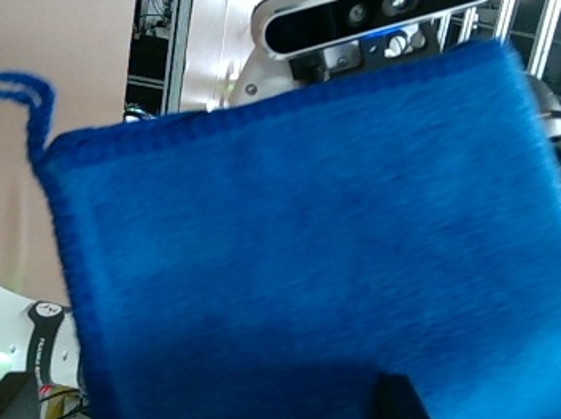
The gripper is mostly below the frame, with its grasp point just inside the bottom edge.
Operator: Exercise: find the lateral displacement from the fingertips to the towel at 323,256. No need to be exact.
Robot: 3 centimeters to the right
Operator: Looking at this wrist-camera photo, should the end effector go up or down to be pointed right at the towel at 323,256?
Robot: up
